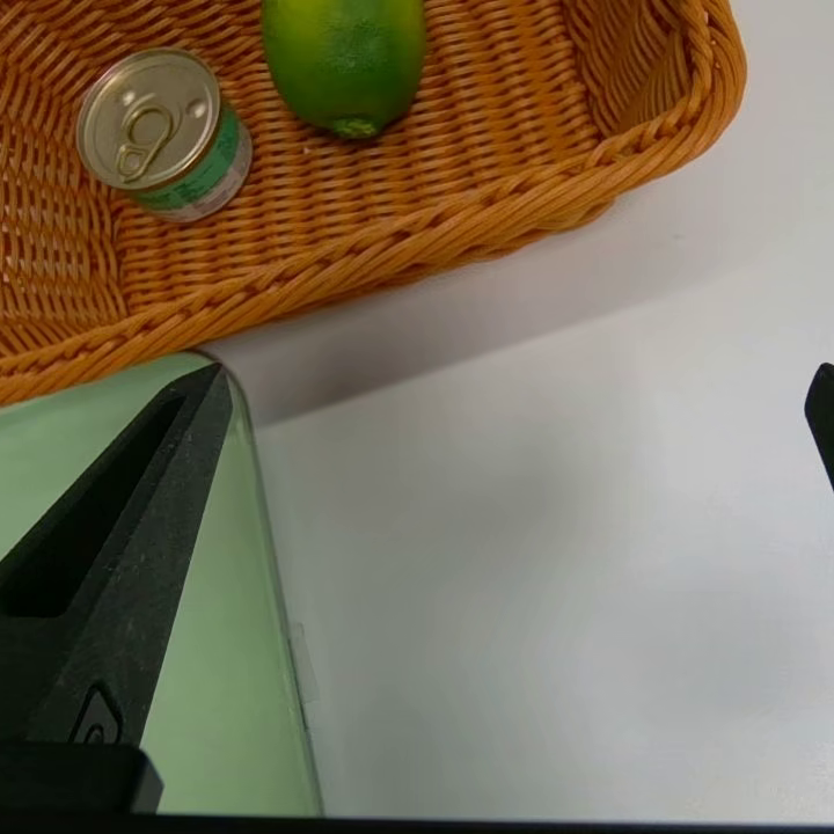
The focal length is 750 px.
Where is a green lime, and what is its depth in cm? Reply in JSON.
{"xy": [344, 44], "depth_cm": 27.7}
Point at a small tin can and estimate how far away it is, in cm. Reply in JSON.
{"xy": [163, 137], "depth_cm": 30.9}
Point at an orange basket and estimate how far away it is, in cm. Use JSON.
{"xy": [580, 90], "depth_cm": 31.5}
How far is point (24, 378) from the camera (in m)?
0.26
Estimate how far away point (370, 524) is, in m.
0.31
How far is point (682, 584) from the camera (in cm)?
27.7
